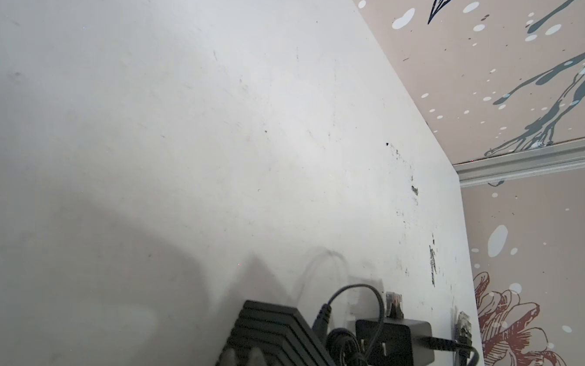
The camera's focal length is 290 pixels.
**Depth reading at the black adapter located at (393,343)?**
19.2 centimeters

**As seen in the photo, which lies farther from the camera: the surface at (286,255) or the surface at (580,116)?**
the surface at (580,116)

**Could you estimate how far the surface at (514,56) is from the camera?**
48.1 centimeters

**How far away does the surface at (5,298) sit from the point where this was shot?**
6.1 centimeters

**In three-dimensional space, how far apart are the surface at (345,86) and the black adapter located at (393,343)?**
19.0 centimeters

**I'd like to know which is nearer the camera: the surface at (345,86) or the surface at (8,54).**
the surface at (8,54)

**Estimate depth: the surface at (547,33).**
44.8 centimeters

